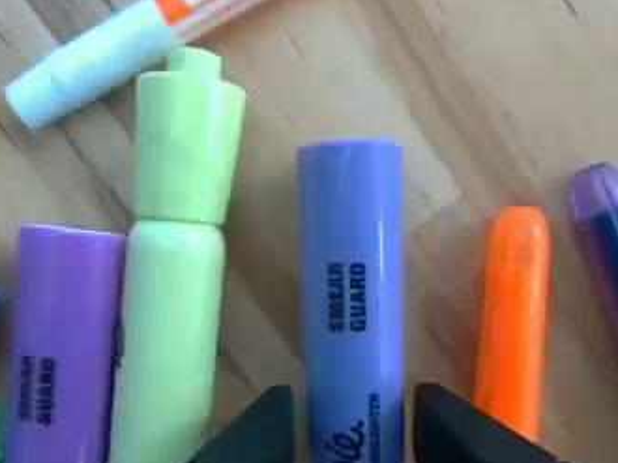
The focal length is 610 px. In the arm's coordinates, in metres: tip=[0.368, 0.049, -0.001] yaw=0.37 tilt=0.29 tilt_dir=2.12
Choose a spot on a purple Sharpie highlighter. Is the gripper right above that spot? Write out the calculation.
Purple Sharpie highlighter: at (349, 372)
Spot straight below the gripper: (359, 408)
Offset right in the image ~ -0.002 m
Offset up in the image ~ 0.008 m
Image right, in the arm's axes = (cos(yaw), sin(yaw)) = (cos(0.37), sin(0.37)) = (0.932, 0.362)
Image up, in the arm's axes = (-sin(yaw), cos(yaw)) = (-0.362, 0.932)
Move = offset right * image right + offset up * image up = -0.002 * (0.932, 0.362) + 0.008 * (-0.362, 0.932) = (-0.005, 0.007) m
Target = tip + move = (0.368, 0.049) + (-0.005, 0.007) = (0.363, 0.056) m
Length of the move = sqrt((-0.005)**2 + 0.007**2) = 0.009 m
Lined up (within 0.02 m)? 0.009 < 0.02, so yes
